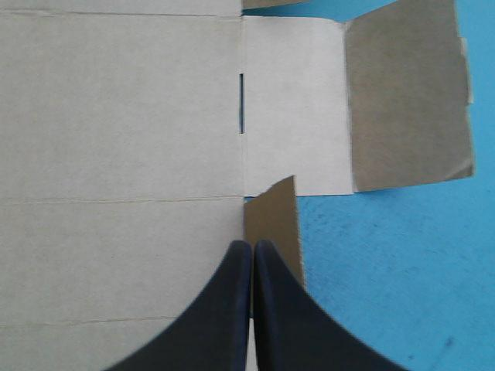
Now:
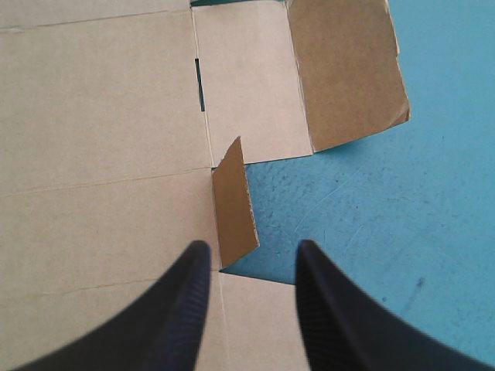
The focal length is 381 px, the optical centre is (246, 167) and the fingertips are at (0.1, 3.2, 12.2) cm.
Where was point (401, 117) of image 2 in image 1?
[462, 171]
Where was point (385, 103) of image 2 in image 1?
[446, 153]
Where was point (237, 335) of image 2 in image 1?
out of view
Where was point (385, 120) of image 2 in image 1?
[443, 171]
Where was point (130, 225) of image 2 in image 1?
[150, 253]
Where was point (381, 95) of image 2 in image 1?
[443, 144]
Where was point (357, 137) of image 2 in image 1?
[408, 183]
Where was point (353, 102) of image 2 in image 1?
[408, 146]
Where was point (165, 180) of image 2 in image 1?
[192, 205]
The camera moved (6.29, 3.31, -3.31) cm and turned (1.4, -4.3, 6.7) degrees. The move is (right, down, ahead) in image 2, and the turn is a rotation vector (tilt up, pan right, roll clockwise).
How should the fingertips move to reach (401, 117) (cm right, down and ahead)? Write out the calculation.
Match in image 1: (462, 171)
Lens distortion: small
Corrected for the turn = (462, 171) rotated by (-1.4, 4.3, -6.7) degrees = (501, 153)
Parallax in x = 501 − 401 = 100 px
Pixels from centre = 501 − 246 = 255 px
Depth = (focal length × move right − pixels from centre × move ahead) / parallax = (381 × 6.29 − 255 × (-3.31)) / 100 = (2396.49 − (-844.05)) / 100 = 3240.54 / 100 = 32.4 cm
Right of the camera ≈ 13.0 cm
Down from the camera ≈ -4.3 cm
From the fingertips = (right, down, depth) − fingertips = (13.0, -4.3, 32.4) − (0.1, 3.2, 12.2) = (12.9, -7.5, 20.2) cm
Is that point where the fingertips would close? no
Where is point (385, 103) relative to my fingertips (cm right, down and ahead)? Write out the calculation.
Match in image 1: (446, 153)
Lens distortion: small
Corrected for the turn = (446, 153) rotated by (-1.4, 4.3, -6.7) degrees = (481, 136)
Parallax in x = 481 − 385 = 96 px
Pixels from centre = 481 − 246 = 235 px
Depth = (focal length × move right − pixels from centre × move ahead) / parallax = (381 × 6.29 − 235 × (-3.31)) / 96 = (2396.49 − (-777.85)) / 96 = 3174.34 / 96 = 33.1 cm
Right of the camera = (x − centre x) × depth / focal length = (385 − 246) × 33.1 / 381 = 12.1 cm
Down from the camera = (y − centre y) × depth / focal length = (103 − 167) × 33.1 / 381 = -5.6 cm
From the fingertips = (right, down, depth) − fingertips = (12.1, -5.6, 33.1) − (0.1, 3.2, 12.2) = (12.0, -8.8, 20.9) cm
Is that point where the fingertips would close? no
